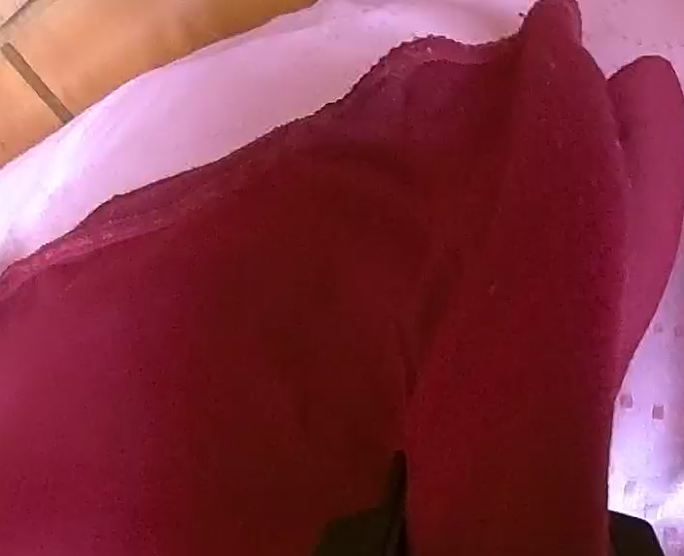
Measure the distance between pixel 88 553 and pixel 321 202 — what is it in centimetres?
15.7

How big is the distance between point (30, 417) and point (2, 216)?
0.393 meters

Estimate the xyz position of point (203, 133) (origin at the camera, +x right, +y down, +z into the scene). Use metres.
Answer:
(-0.091, -0.091, 0.369)

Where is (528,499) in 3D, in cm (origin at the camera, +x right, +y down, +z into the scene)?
(2.9, 3.5, 8.7)

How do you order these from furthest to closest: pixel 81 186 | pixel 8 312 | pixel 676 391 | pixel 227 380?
1. pixel 81 186
2. pixel 8 312
3. pixel 227 380
4. pixel 676 391

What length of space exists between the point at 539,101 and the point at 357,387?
96 millimetres

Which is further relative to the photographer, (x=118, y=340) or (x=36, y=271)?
(x=36, y=271)

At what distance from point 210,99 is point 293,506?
12.22 inches

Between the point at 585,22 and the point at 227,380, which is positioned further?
the point at 585,22

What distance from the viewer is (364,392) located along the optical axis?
6.72 inches

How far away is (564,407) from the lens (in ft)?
0.306

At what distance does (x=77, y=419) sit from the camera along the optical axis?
22.6 cm

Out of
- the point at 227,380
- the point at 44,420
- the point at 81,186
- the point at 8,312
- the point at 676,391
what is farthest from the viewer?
the point at 81,186

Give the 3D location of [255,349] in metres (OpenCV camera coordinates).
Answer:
(-0.030, 0.024, 0.204)

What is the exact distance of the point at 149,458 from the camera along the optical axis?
0.196 meters

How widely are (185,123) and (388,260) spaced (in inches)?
10.05

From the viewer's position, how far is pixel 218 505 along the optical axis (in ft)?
0.561

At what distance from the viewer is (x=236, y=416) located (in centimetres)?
18.9

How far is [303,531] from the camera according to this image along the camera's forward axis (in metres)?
0.152

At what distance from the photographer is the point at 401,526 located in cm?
9.6

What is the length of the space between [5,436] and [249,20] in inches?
16.78

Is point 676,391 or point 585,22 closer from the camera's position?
point 676,391

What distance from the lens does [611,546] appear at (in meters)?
0.078
